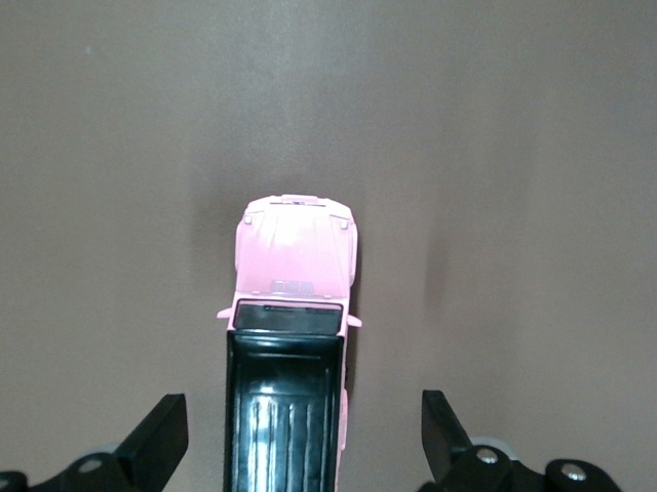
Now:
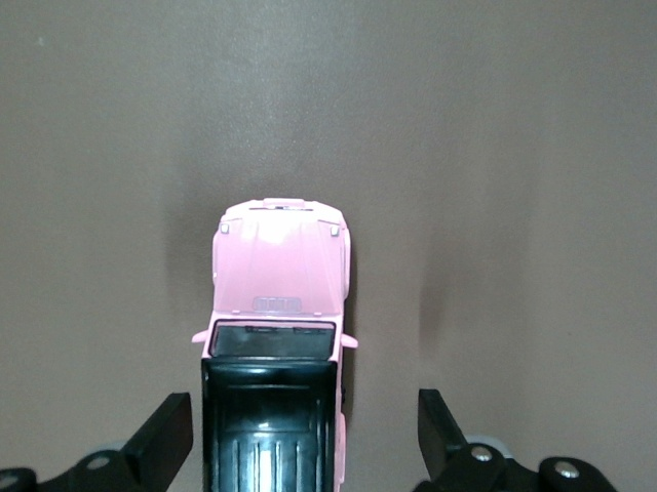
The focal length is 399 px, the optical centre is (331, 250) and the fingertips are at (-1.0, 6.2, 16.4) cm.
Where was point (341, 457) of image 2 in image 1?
[343, 426]
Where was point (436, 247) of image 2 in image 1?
[434, 242]
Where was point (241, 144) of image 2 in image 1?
[262, 145]
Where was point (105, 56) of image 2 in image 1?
[144, 65]
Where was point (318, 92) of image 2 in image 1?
[332, 102]
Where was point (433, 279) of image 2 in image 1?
[430, 270]
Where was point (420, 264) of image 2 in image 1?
[419, 257]
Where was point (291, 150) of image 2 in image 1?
[306, 152]
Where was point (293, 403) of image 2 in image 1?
[304, 371]
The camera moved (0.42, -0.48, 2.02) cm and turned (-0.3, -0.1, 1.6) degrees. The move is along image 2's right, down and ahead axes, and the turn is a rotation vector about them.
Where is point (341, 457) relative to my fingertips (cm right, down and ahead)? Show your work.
Same point in image 1: (343, 426)
Lens distortion: small
With the camera's turn undone = (343, 426) rotated by (0.3, 0.1, -1.6) degrees = (349, 423)
Parallax in y = 423 - 457 = -34 px
Pixels from centre = 423 - 250 = 173 px
Depth = (focal length · move down - pixels from centre · move ahead) / parallax = (399 · (-0.48) - 173 · 2.02) / (-34) = (-191.52 - 349.46) / (-34) = -540.98 / (-34) = 15.9 cm
Right of the camera = (x - centre x) · depth / focal length = (341 - 331) · 15.9 / 399 = 0.4 cm
Down from the camera = (y - centre y) · depth / focal length = (457 - 250) · 15.9 / 399 = 8.2 cm
Offset = (right, down, depth) - fingertips = (0.4, 8.2, 15.9) - (-1.0, 6.2, 16.4) = (1.4, 2.0, -0.5) cm
Between the fingers? no
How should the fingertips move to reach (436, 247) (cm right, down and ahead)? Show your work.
Same point in image 1: (434, 242)
Lens distortion: small
With the camera's turn undone = (434, 242) rotated by (0.3, 0.1, -1.6) degrees = (434, 237)
Parallax in y = 237 - 247 = -10 px
Pixels from centre = 237 - 250 = -13 px
Depth = (focal length · move down - pixels from centre · move ahead) / parallax = (399 · (-0.48) - (-13) · 2.02) / (-10) = (-191.52 - (-26.26)) / (-10) = -165.26 / (-10) = 16.5 cm
Right of the camera = (x - centre x) · depth / focal length = (436 - 331) · 16.5 / 399 = 4.3 cm
Down from the camera = (y - centre y) · depth / focal length = (247 - 250) · 16.5 / 399 = -0.1 cm
Offset = (right, down, depth) - fingertips = (4.3, -0.1, 16.5) - (-1.0, 6.2, 16.4) = (5.3, -6.3, 0.1) cm
Between the fingers? no
